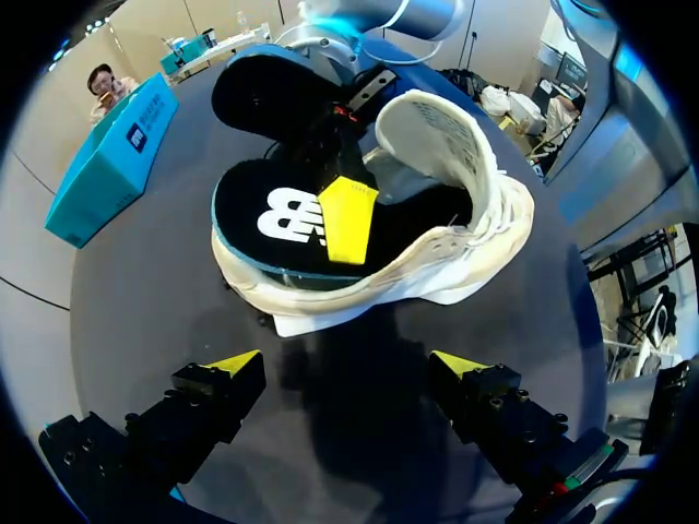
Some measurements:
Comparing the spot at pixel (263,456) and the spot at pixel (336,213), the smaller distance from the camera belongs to the spot at pixel (336,213).
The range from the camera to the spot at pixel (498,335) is 7.4 inches.
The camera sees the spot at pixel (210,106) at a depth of 13.8 inches.
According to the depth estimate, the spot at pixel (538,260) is 8.2 inches from the camera.
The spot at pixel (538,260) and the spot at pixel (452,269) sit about 6.5 inches from each other.
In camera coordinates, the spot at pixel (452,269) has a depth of 6.1 inches.
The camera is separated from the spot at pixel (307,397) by 7.1 inches.
